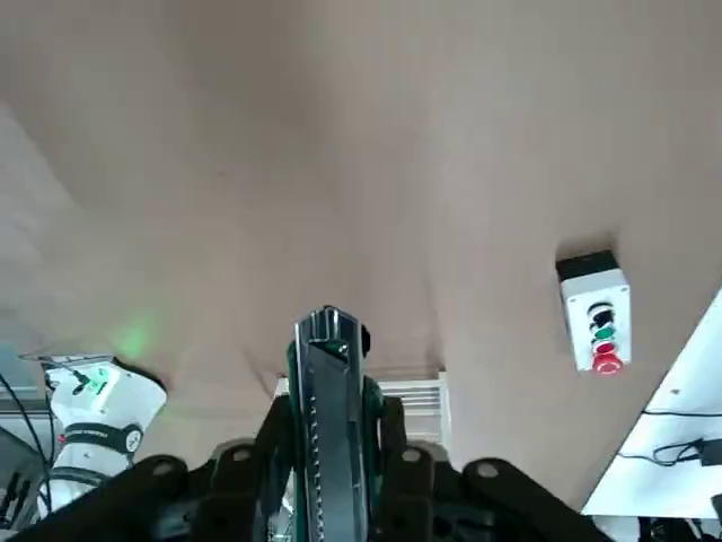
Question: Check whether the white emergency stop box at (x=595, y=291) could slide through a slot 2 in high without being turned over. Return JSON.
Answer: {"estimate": false}

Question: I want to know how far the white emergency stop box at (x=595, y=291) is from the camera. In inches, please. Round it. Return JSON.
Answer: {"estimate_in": 21}

